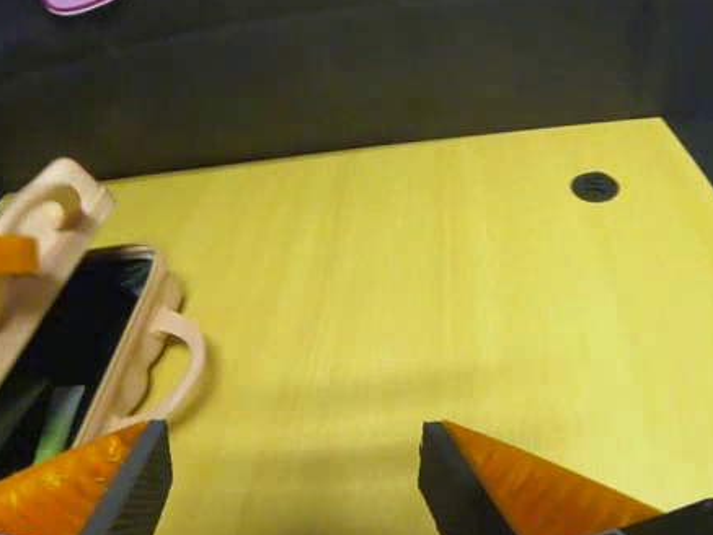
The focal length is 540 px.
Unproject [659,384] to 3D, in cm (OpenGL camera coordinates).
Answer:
(25.1, -11.5, -36.9)

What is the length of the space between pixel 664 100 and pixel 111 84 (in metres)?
0.742

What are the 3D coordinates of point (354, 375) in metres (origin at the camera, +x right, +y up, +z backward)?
(0.000, -0.108, -0.447)

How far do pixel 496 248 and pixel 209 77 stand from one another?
0.402 m

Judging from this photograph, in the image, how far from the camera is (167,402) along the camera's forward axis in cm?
41.7

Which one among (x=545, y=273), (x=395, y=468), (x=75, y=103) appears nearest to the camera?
(x=395, y=468)

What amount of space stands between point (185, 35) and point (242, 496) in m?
0.538

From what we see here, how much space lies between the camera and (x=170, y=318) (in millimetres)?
507

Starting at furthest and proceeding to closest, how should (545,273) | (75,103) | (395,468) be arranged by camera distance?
1. (75,103)
2. (545,273)
3. (395,468)

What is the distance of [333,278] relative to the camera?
1.782 ft

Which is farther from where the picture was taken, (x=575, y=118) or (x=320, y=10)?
(x=575, y=118)

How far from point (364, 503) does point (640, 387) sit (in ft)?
0.778

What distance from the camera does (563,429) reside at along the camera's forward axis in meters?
0.365

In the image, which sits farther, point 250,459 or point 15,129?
point 15,129

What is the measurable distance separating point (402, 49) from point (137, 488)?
0.566 meters

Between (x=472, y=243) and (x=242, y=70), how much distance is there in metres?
0.349

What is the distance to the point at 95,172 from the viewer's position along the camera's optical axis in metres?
0.718

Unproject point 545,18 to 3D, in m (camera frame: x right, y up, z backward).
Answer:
(0.229, 0.311, -0.508)

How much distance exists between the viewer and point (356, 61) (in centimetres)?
56.1

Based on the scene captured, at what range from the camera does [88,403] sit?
42.4 centimetres

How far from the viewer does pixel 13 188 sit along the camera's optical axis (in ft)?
2.427

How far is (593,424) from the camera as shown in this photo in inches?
14.21

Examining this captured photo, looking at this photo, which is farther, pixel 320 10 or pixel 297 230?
pixel 297 230
